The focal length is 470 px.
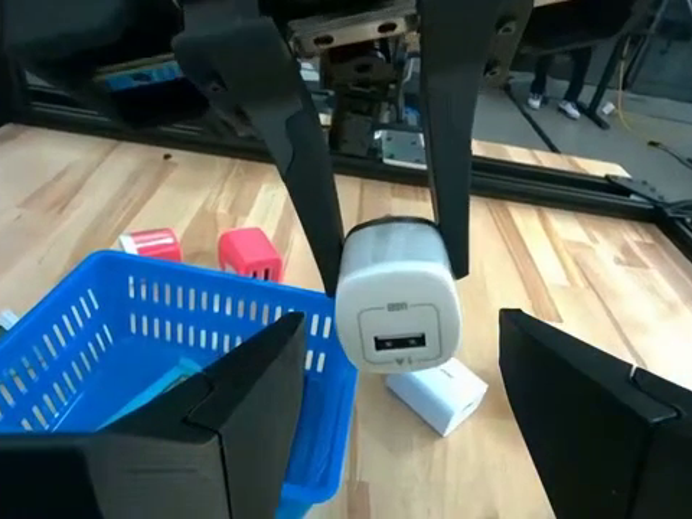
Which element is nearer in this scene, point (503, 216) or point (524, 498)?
point (524, 498)

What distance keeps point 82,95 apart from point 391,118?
0.422 metres

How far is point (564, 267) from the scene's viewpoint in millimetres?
424

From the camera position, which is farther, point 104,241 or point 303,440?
point 104,241

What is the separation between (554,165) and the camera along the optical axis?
61.9 centimetres

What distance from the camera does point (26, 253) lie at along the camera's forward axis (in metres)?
0.340

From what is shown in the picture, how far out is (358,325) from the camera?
109mm

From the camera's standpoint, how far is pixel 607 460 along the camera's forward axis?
6.6cm

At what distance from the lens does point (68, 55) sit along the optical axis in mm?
126

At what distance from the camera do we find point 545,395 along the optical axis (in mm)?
82

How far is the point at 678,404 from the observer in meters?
0.061

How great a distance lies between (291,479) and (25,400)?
0.125 metres

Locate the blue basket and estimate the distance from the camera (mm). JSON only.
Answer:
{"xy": [126, 339], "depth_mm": 281}

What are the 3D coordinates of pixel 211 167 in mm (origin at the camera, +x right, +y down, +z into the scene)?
(-137, -93, 484)

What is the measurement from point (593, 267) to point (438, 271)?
39.2 cm

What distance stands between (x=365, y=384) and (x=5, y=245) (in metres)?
0.274

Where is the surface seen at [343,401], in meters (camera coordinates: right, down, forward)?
(-0.001, 0.062, 0.205)

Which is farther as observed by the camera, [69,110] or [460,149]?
[69,110]
